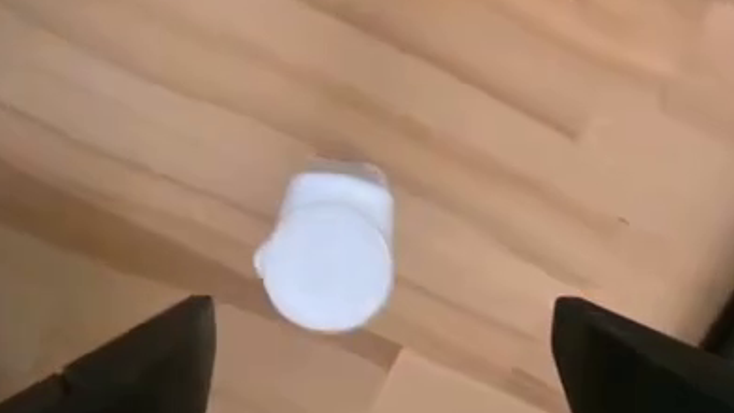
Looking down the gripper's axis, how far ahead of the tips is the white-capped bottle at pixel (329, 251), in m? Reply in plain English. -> Projected onto the approach axis, the distance from the fingertips to the white-capped bottle at pixel (329, 251) comes to 0.061 metres.
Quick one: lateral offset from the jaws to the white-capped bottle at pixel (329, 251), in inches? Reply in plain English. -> Seen from the wrist camera, the white-capped bottle at pixel (329, 251) is offset from the fingertips by 0.4 inches left.
